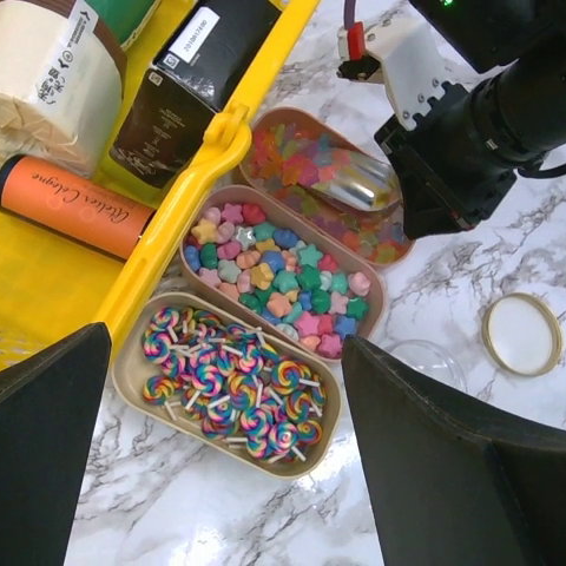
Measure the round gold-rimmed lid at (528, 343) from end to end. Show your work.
Real size ≈ 8.6 cm
Endpoints: (499, 299), (547, 372)
Apparent size = √((547 − 499)² + (372 − 299)²) = 87 px
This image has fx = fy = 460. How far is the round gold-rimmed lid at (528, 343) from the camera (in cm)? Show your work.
Depth = focal length × real size ÷ apparent size = 460 × 8.6 ÷ 87 = 45.5 cm
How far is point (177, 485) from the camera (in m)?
0.387
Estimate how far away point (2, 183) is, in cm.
36.8
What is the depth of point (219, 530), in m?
0.383
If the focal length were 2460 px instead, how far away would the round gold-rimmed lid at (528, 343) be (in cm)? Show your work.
Depth = focal length × real size ÷ apparent size = 2460 × 8.6 ÷ 87 = 243.2 cm
